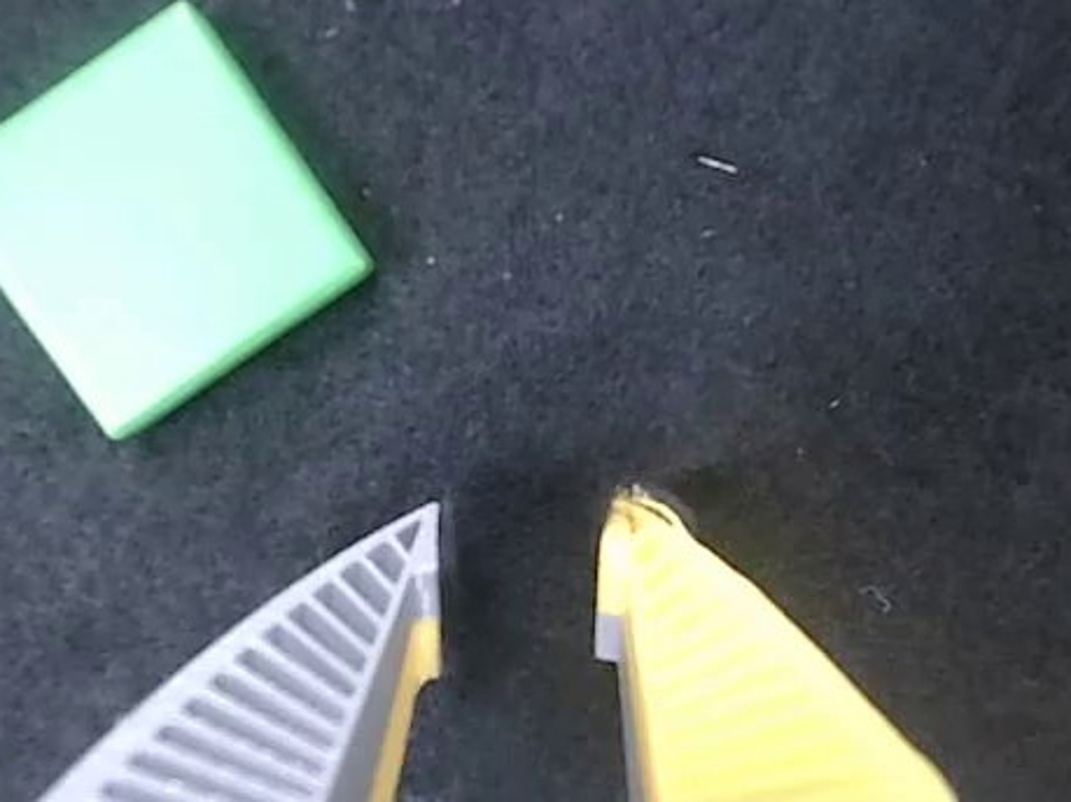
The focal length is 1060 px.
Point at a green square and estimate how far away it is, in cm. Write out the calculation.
Location: (148, 217)
Opposite edges: (54, 87), (245, 360)
Apparent span = sqrt((245 - 54)^2 + (360 - 87)^2) = 333 px
Physical span ≈ 3.5 cm
Depth = focal length * physical span / apparent span = 1060 * 3.5 / 333 = 11.1 cm
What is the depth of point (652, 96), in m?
0.126
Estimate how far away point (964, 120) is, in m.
0.127
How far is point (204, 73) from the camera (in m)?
0.113
